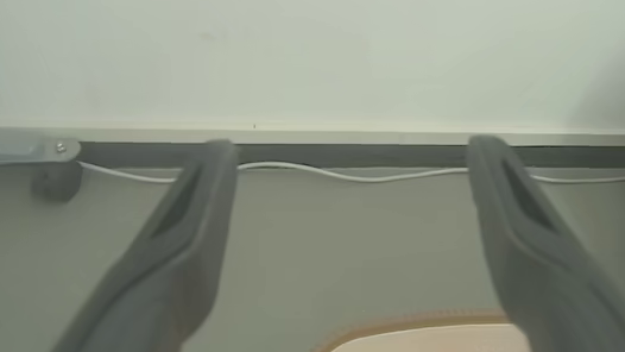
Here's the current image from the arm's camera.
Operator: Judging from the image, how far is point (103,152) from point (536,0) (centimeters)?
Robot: 62.6 cm
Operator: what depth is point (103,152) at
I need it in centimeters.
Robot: 83.7 cm
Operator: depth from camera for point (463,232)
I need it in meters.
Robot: 0.796 m
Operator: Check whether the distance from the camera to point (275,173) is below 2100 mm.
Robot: yes
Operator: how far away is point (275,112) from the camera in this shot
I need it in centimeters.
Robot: 82.2 cm
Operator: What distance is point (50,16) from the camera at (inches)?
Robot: 27.8 in
